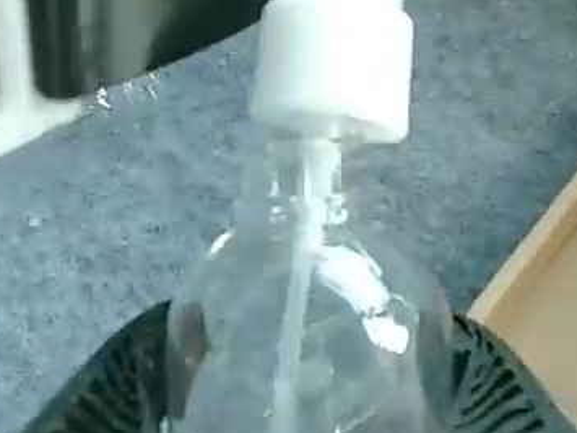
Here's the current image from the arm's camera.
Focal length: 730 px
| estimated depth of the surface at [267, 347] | 3.6 in. |
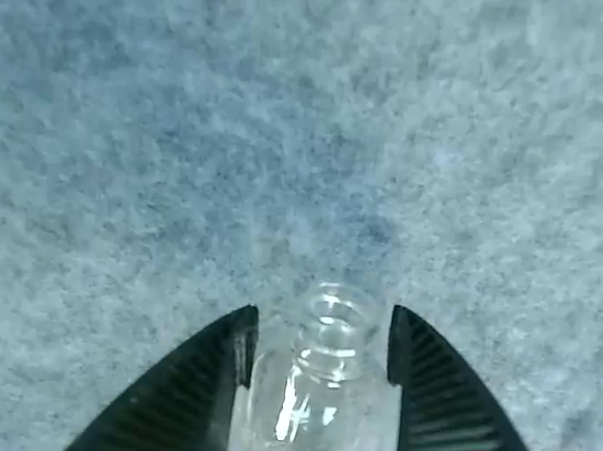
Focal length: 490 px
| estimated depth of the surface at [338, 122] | 4.4 in. |
